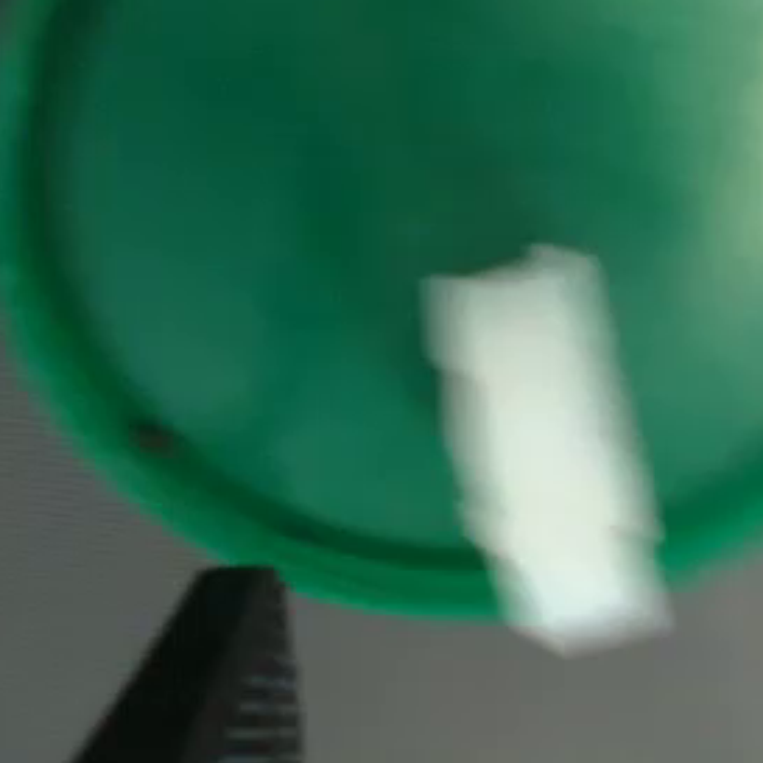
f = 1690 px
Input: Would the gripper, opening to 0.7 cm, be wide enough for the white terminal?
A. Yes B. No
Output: B
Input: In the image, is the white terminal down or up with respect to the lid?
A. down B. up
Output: A
